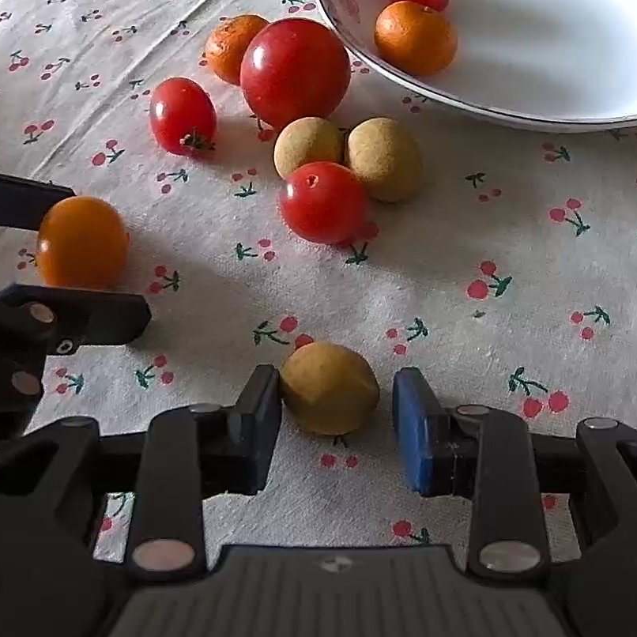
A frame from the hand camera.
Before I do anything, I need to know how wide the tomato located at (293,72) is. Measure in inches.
1.6 in, roughly.
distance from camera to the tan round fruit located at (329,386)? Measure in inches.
Somewhere near 5.4 in.
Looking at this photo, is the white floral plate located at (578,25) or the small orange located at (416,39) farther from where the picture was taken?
The white floral plate lies farther out.
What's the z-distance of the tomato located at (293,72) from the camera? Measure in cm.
Roughly 20.6 cm from the viewpoint.
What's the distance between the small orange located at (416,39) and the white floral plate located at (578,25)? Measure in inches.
About 3.9 in apart.
